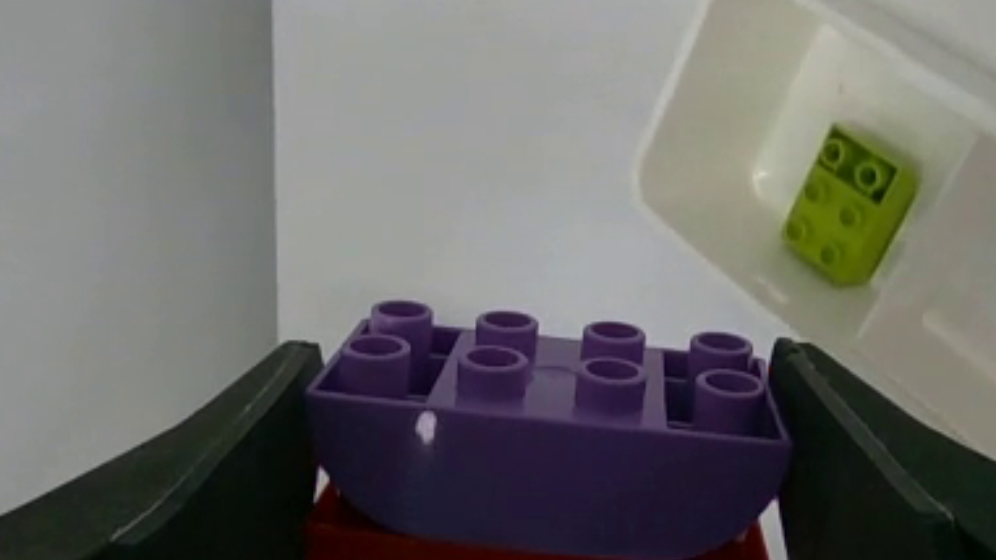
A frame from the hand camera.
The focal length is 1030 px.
Input: What width must the gripper clear to close on the yellow-green lego at (853, 200) in m? Number only.
Output: 0.035
Input: Would you say the yellow-green lego at (853, 200) or the purple lego at (500, 435) is farther from the camera?
Output: yellow-green lego
Input: What's your best estimate of how long the purple lego at (500, 435) is in m? Number only.
Output: 0.060
Input: Could you tell me how far apart the purple lego at (500, 435) and the yellow-green lego at (853, 200) really are in m? Number only.
Output: 0.251
